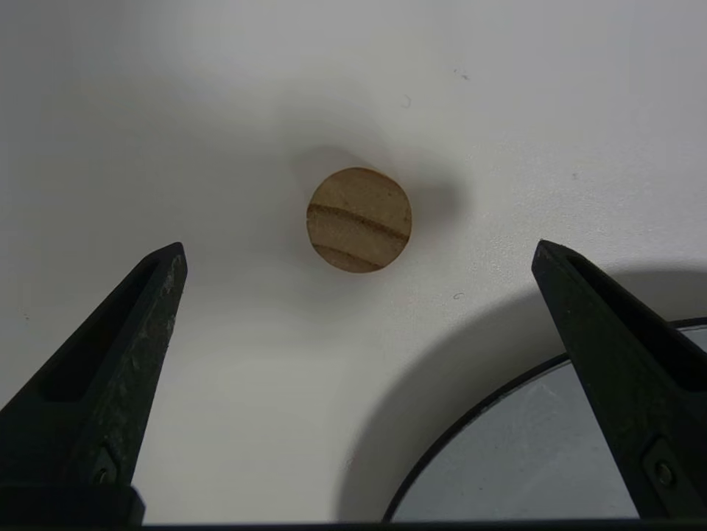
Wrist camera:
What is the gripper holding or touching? Nothing; its jaws are open.
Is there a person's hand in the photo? No, there isn't.
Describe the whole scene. A small round wooden piece with darker grain lines sits on a plain white surface between two dark, open gripper jaws. At the lower right, part of a large round pale grey object with a dark rim is visible, casting a shadow on the surface.
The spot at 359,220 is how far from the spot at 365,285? About 3.1 centimeters apart.
